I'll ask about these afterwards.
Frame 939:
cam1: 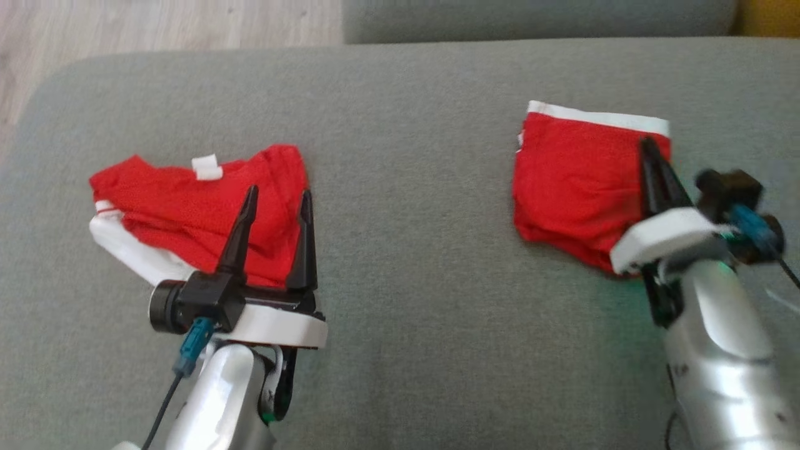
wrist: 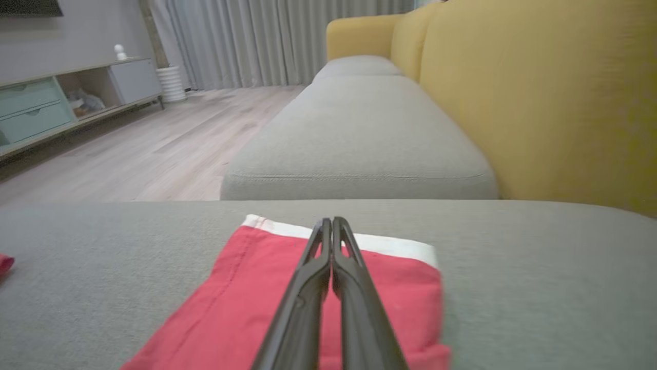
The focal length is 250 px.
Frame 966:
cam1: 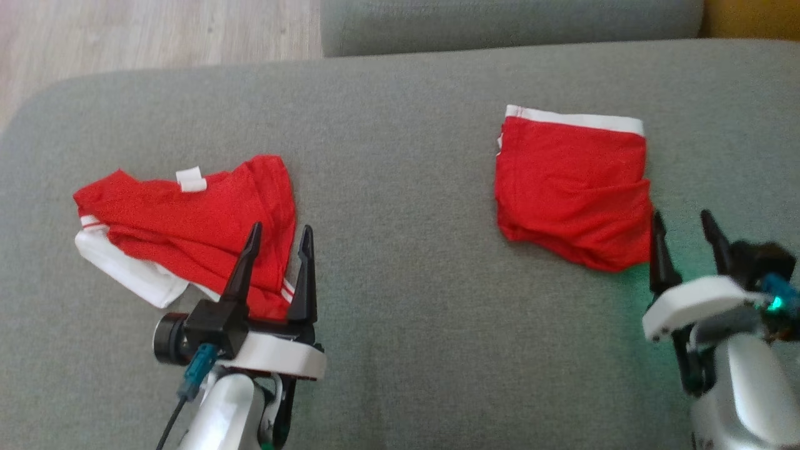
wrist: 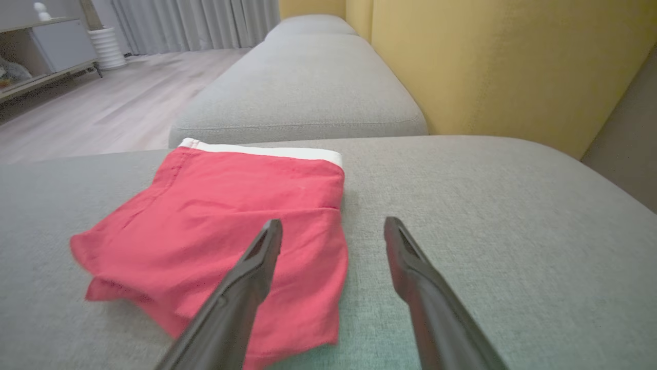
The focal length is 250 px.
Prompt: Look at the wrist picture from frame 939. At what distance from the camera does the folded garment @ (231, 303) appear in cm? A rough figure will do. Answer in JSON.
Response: {"answer_cm": 16}

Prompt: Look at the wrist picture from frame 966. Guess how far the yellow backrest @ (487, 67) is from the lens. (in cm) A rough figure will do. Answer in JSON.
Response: {"answer_cm": 43}

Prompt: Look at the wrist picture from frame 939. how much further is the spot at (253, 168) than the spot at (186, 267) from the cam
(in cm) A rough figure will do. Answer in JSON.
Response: {"answer_cm": 27}

